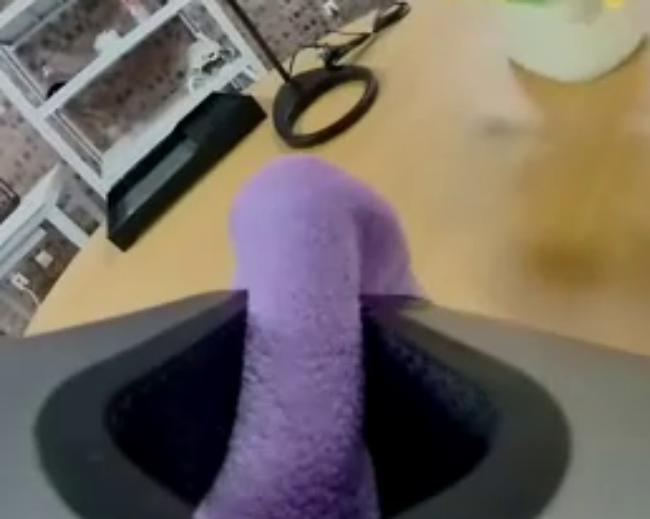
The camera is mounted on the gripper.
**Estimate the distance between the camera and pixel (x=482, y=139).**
Around 28.0 cm.

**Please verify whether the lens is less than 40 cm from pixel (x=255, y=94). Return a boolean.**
False

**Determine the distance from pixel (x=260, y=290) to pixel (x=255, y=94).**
Around 64.4 cm.

